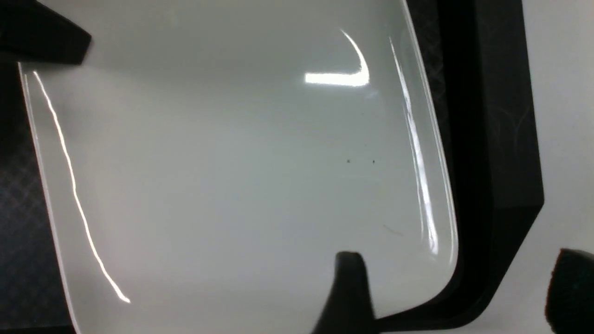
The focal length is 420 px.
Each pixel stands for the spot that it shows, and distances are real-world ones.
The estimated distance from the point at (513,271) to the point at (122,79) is 260 mm.
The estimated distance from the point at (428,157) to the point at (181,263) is 160 mm.
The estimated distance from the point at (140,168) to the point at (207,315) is 98 mm.
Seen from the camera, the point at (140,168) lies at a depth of 257 mm.
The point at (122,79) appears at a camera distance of 260 mm.
